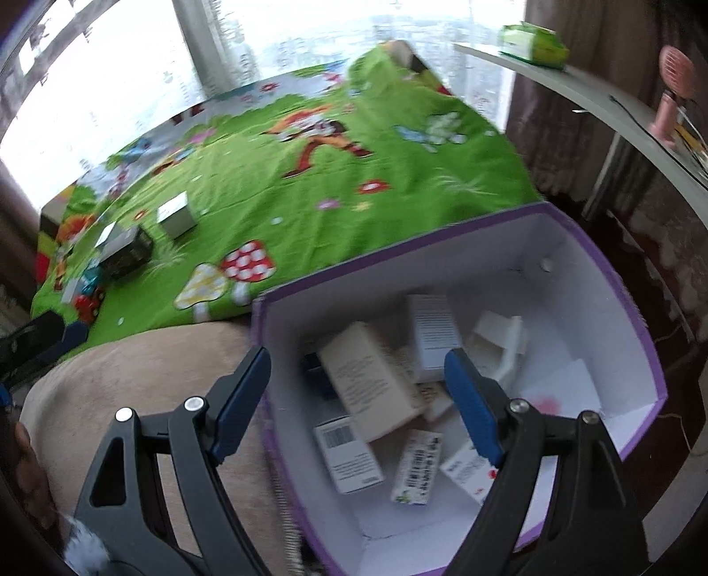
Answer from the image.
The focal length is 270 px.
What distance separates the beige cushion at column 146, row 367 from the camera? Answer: 142 millimetres
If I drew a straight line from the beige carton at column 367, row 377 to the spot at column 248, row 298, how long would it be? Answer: 121 millimetres
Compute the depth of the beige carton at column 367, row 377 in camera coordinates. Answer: 215 millimetres
